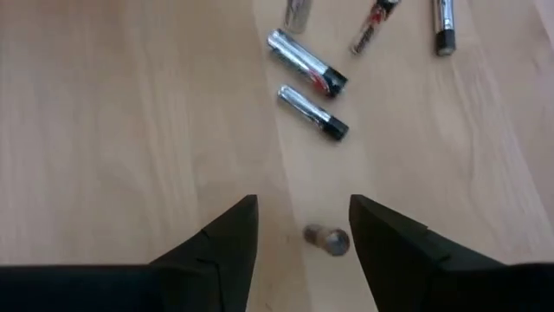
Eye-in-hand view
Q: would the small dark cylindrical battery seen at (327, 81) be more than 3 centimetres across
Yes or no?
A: No
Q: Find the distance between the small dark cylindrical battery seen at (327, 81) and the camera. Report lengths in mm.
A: Approximately 151 millimetres
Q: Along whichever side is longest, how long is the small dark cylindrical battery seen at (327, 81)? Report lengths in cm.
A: Approximately 5.0 centimetres
